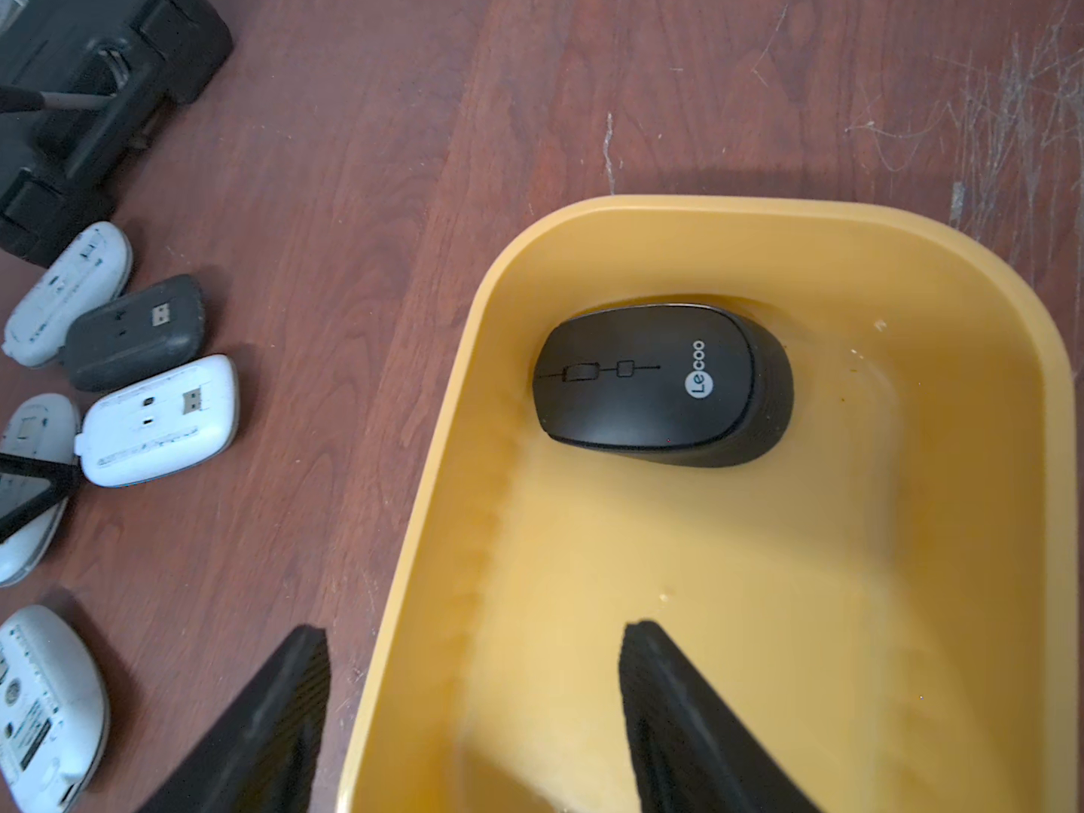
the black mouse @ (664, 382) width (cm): 5.6
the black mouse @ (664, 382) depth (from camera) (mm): 187
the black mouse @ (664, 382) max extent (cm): 9.7
